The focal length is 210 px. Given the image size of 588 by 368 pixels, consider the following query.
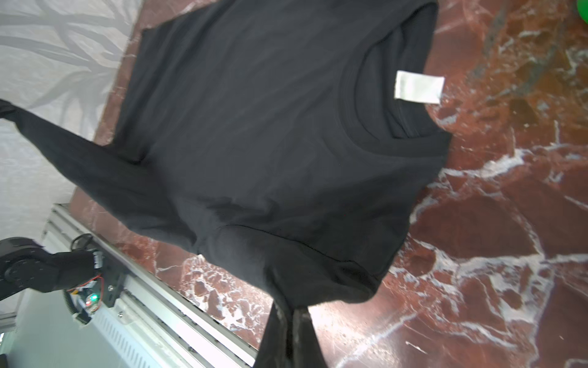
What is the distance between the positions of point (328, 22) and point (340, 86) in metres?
0.108

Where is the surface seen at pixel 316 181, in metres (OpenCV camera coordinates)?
(0.036, -0.004, 0.254)

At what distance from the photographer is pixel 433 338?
7.44 inches

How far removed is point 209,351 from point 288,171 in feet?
0.839

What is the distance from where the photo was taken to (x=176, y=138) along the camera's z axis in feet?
1.286

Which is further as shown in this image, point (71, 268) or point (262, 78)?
point (71, 268)

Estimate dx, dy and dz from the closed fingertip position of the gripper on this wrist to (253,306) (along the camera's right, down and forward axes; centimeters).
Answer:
(-4.3, 9.8, 17.5)

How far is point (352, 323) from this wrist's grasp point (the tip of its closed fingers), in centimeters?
16.7

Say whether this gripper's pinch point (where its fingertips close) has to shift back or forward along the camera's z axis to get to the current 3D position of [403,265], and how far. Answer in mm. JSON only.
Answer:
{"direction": "forward", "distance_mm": 115}

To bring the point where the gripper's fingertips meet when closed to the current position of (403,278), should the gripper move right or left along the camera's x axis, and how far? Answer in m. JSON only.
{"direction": "right", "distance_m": 0.118}

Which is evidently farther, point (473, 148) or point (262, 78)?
point (262, 78)

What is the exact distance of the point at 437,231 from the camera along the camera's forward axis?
7.98 inches

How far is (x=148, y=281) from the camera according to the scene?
362 millimetres

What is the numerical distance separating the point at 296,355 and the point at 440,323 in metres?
0.201

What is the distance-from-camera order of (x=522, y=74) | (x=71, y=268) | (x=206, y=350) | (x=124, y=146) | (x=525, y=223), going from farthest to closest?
(x=124, y=146), (x=71, y=268), (x=206, y=350), (x=522, y=74), (x=525, y=223)

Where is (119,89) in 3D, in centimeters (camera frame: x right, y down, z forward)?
(-44.8, -23.9, 55.1)

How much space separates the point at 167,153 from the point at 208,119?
0.108 metres

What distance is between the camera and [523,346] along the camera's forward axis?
16.5 centimetres

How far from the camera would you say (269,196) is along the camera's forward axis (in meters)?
0.280

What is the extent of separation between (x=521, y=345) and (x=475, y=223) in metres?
0.092

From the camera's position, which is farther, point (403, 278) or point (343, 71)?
point (343, 71)

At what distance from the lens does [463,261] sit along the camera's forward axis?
190 mm

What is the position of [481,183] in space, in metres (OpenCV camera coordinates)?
(0.185, -0.001, 0.196)

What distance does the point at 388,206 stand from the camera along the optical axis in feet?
0.729

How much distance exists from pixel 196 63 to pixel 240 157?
0.776 feet

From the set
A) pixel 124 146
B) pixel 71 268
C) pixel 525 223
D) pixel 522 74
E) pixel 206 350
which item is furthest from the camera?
pixel 124 146

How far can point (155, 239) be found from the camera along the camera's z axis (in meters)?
0.324
